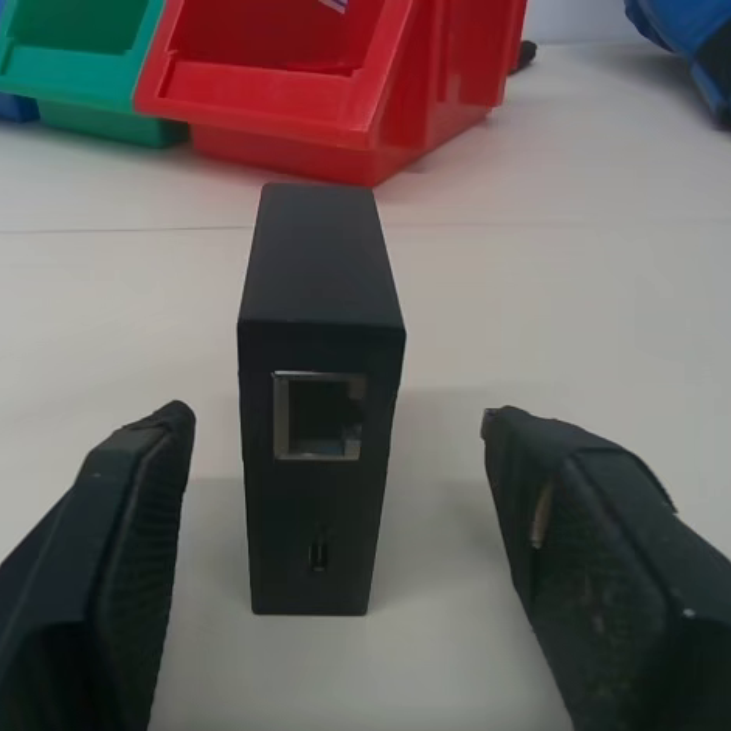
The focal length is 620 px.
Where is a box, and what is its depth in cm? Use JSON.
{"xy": [322, 398], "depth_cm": 8.1}
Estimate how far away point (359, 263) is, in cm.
9.3
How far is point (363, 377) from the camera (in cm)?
7.9
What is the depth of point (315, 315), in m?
0.08
